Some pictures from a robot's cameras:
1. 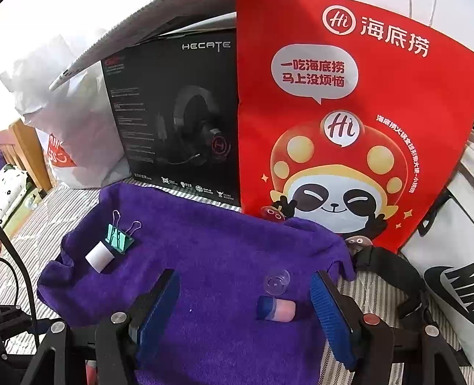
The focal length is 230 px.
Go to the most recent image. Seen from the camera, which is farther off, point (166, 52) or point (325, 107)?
Point (166, 52)
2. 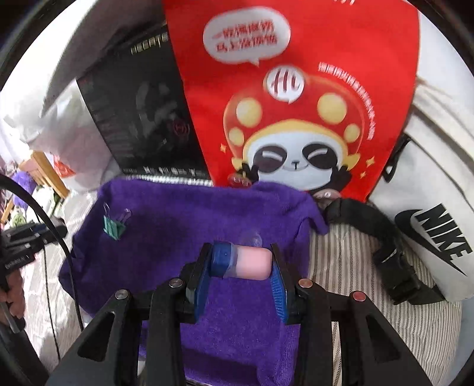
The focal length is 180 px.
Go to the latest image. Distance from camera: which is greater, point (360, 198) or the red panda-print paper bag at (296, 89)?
Point (360, 198)
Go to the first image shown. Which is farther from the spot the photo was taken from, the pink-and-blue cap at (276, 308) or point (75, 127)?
Point (75, 127)
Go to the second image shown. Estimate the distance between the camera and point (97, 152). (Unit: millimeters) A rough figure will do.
~266 mm
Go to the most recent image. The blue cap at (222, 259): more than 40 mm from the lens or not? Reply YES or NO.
YES
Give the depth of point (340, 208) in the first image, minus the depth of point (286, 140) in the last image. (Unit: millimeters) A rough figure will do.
56 mm
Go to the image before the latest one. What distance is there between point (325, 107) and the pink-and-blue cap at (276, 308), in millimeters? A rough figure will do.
~186 mm
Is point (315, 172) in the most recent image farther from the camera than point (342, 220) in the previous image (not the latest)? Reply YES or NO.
NO
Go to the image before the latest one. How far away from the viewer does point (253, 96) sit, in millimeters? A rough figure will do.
~199 mm
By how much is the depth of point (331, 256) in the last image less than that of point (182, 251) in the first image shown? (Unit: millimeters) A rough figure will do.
76 mm
